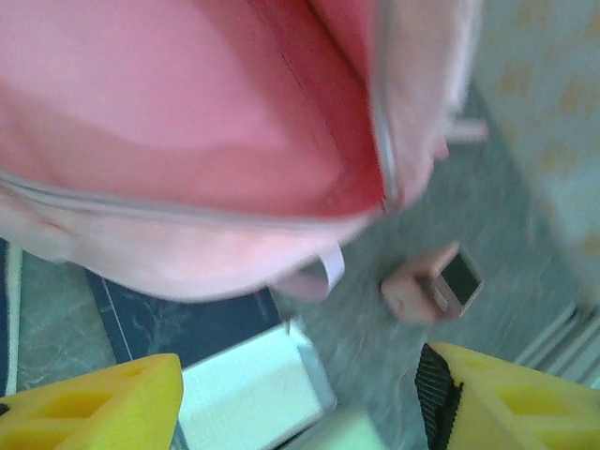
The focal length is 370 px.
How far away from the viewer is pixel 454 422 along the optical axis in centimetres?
7.3

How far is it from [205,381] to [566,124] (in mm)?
587

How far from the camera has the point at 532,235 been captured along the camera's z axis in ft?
1.821

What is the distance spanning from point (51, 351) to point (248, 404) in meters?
0.158

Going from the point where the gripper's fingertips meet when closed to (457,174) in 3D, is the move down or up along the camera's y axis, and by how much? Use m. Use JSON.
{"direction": "up", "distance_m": 0.106}

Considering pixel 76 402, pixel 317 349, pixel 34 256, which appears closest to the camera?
pixel 76 402

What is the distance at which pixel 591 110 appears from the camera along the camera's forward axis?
0.501m

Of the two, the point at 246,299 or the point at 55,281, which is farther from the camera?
the point at 246,299

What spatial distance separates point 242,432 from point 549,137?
58.0 cm

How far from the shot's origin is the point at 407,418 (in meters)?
0.385

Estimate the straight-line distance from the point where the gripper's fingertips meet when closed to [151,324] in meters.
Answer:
0.239

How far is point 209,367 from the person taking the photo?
30.2cm

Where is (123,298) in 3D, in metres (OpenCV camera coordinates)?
(-0.137, 0.058, 0.292)

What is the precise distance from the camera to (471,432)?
6.7cm

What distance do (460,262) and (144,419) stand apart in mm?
348

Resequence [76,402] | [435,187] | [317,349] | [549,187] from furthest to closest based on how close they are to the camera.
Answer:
[549,187], [435,187], [317,349], [76,402]

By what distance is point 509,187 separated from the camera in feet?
1.841

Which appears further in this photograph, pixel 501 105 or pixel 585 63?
pixel 501 105

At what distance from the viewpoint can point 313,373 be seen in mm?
337

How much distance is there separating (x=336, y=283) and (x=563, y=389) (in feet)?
1.063

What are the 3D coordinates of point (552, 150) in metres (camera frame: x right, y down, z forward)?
(0.389, -0.114, 0.553)

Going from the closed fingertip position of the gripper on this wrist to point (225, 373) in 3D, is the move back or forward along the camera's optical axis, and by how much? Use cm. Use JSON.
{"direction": "forward", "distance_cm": 21.2}

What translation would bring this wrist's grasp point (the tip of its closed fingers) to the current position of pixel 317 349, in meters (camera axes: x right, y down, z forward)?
(0.020, 0.086, 0.268)

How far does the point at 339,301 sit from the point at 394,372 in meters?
0.098

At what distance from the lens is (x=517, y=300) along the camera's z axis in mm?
505

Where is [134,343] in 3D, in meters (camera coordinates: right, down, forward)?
(-0.127, 0.093, 0.290)

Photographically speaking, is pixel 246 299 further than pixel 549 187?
No
